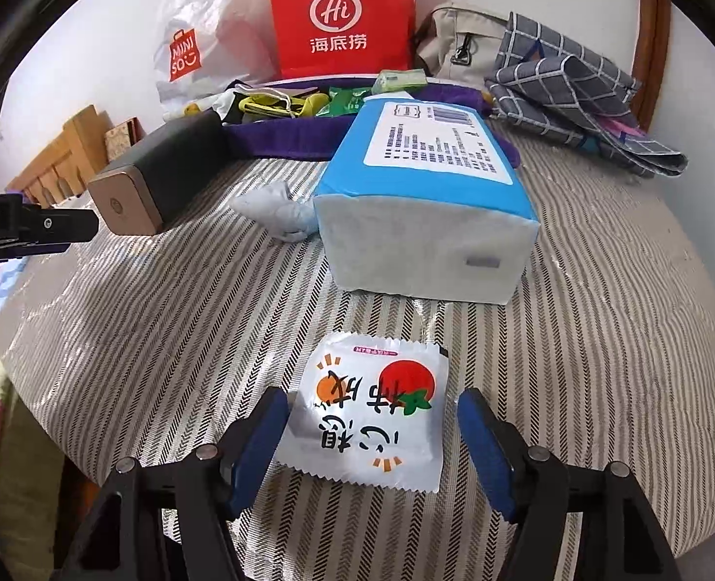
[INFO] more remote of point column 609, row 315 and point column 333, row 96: point column 333, row 96
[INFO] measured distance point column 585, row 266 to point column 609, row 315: 0.040 m
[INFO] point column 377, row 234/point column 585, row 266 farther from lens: point column 585, row 266
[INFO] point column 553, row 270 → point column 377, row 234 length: 0.121 m
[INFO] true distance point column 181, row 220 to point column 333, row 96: 0.231 m
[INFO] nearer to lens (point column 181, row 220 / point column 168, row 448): point column 168, row 448
